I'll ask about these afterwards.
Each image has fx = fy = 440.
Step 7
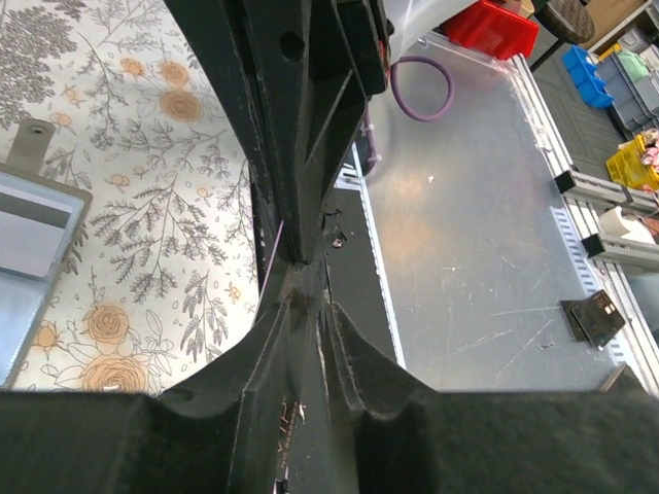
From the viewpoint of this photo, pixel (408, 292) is 44.4 cm away.
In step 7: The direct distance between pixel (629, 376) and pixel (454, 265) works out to 28.0 cm.
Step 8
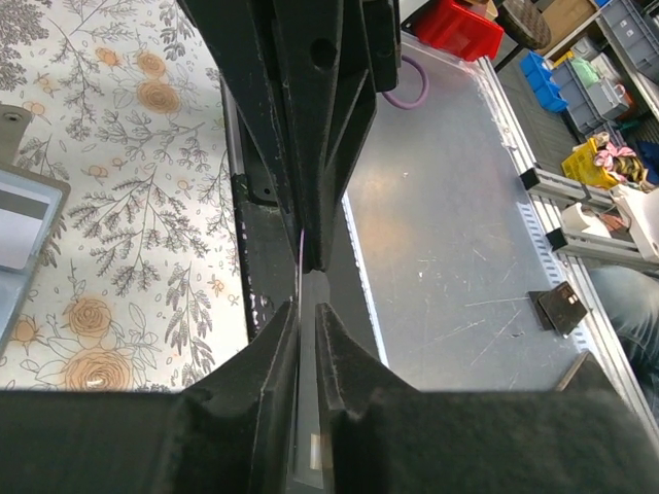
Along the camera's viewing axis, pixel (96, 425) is 3.1 cm out.
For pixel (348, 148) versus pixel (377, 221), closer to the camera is pixel (348, 148).
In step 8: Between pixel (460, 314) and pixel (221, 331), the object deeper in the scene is pixel (460, 314).
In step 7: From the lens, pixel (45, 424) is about 3.1 cm away.
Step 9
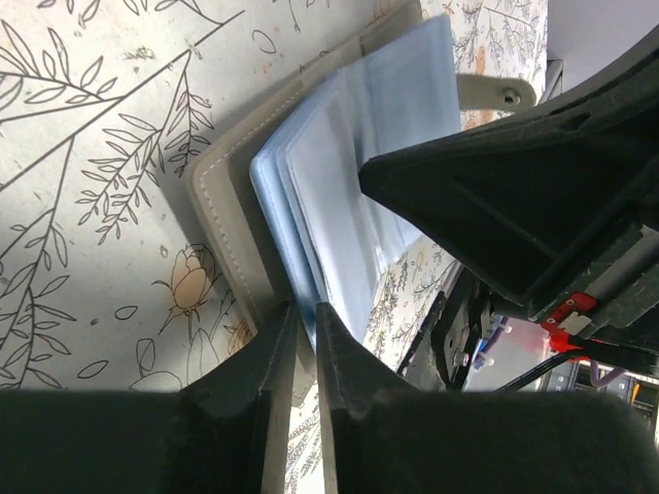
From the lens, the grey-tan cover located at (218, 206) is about 12.4 cm away.
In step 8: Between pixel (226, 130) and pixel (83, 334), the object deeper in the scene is pixel (226, 130).
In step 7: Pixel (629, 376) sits 55.7 cm from the camera.
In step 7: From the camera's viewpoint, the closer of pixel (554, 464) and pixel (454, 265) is pixel (554, 464).
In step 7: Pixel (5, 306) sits 26.2 cm from the camera.
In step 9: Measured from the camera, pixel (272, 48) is 14.0 cm away.
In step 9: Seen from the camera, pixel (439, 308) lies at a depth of 30.2 cm.
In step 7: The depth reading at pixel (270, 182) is 16.4 cm.
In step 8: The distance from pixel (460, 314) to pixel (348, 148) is 35.8 cm.
